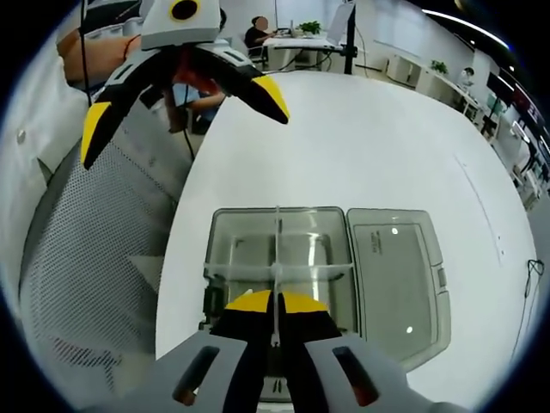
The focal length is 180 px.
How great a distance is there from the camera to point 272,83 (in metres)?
0.13

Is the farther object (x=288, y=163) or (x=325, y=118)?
(x=325, y=118)

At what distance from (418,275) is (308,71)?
26.91 inches

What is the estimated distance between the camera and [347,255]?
0.458ft

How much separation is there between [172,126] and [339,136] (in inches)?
40.66

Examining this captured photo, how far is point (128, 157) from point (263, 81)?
0.20 m

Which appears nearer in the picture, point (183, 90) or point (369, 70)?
point (183, 90)

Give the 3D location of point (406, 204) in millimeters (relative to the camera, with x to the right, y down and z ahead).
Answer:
(178, -8, 201)

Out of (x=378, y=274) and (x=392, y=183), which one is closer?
(x=378, y=274)

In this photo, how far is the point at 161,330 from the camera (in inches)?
5.35

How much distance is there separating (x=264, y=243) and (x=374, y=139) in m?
0.27

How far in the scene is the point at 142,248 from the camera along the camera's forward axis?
0.611 feet

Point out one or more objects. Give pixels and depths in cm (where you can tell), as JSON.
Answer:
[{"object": "crosswise divider", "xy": [296, 272]}, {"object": "thin clear divider", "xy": [277, 303]}, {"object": "box", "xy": [233, 251], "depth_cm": 18.3}]

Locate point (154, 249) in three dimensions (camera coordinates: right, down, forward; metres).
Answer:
(-0.163, 0.052, 0.202)

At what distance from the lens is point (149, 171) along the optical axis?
8.31 inches

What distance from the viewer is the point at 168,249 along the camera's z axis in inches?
7.45

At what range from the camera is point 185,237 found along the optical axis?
0.645 ft

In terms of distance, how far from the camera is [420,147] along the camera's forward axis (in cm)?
26.8
